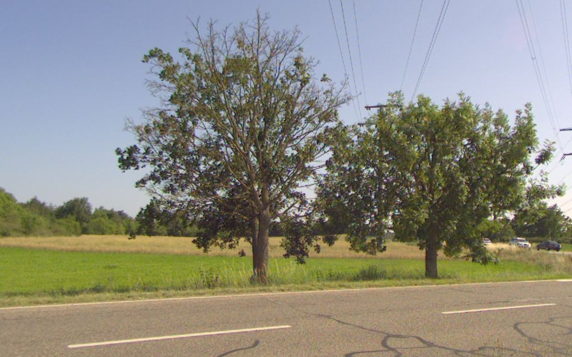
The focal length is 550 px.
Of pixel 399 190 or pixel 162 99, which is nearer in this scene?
pixel 162 99

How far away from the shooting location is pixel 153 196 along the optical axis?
14.5 meters

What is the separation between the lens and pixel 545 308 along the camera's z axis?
9.39 metres

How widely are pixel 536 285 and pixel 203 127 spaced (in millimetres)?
8893

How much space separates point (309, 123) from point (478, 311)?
8.08m

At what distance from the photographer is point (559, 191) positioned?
58.6ft

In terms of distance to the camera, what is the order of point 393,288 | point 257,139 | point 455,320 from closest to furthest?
point 455,320 → point 393,288 → point 257,139

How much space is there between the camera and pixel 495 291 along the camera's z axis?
11562mm

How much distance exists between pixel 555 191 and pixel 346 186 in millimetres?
6954

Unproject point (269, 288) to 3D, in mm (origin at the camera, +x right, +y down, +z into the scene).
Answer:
(-349, 2229, 11364)

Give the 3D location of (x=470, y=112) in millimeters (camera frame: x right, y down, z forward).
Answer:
(5748, -1971, 17093)

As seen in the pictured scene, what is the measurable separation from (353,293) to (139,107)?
252 inches

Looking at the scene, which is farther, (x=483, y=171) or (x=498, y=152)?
(x=498, y=152)

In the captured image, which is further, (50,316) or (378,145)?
(378,145)

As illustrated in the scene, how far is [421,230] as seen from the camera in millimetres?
16346

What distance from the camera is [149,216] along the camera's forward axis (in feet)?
46.8

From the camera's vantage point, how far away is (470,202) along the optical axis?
18.2 meters

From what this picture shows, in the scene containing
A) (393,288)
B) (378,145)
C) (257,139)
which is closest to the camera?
(393,288)

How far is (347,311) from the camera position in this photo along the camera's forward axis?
8.80 meters

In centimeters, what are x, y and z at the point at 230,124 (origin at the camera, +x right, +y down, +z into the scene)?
(-135, -129, 1371)

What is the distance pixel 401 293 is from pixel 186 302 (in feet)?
14.3

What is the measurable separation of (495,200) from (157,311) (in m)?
13.8

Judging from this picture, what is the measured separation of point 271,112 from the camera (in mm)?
14184
